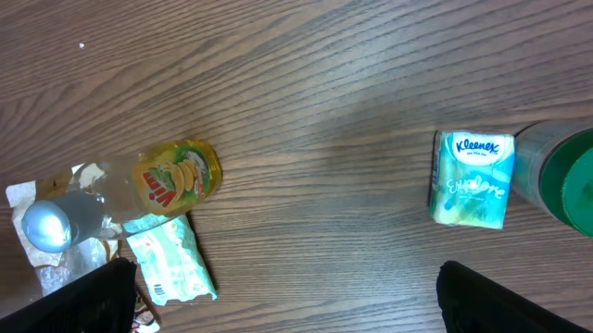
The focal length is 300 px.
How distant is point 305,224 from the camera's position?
301mm

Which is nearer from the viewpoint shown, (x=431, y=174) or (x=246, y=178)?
(x=431, y=174)

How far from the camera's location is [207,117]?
0.996 feet

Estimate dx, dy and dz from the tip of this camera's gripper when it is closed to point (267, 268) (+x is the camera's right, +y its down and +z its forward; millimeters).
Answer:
(-28, 77, 227)

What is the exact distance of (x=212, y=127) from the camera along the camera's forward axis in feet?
0.997

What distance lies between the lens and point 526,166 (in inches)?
8.07

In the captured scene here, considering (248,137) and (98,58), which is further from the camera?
(98,58)

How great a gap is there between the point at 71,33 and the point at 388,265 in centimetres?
41.3

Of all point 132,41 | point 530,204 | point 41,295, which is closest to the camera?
point 530,204

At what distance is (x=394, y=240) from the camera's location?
28.2 centimetres

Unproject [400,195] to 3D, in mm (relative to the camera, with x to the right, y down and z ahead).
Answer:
(97, 28, 272)

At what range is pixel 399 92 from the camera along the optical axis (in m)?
0.254

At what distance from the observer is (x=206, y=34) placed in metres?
0.286

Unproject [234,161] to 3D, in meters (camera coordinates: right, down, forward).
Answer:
(-0.060, -0.004, 0.305)

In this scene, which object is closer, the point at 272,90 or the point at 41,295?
the point at 272,90

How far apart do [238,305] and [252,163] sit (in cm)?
16.9

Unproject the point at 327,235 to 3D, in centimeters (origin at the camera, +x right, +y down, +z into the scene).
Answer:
(3.3, 7.0, 29.7)

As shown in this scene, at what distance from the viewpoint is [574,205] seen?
16.8 cm

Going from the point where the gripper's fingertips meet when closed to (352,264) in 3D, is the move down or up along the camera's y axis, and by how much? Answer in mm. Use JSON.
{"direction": "down", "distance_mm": 63}

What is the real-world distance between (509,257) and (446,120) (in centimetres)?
13.3

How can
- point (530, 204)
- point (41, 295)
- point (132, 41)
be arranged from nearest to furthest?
point (530, 204)
point (132, 41)
point (41, 295)

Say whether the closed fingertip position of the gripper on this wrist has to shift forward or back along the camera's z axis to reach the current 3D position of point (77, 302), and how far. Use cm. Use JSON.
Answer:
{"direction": "back", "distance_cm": 2.5}

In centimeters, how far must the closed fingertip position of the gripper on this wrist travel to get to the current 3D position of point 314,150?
19.5

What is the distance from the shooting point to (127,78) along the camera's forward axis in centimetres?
31.8

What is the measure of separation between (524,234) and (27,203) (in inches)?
21.54

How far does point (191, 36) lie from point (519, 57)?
11.15 inches

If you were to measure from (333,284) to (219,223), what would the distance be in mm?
136
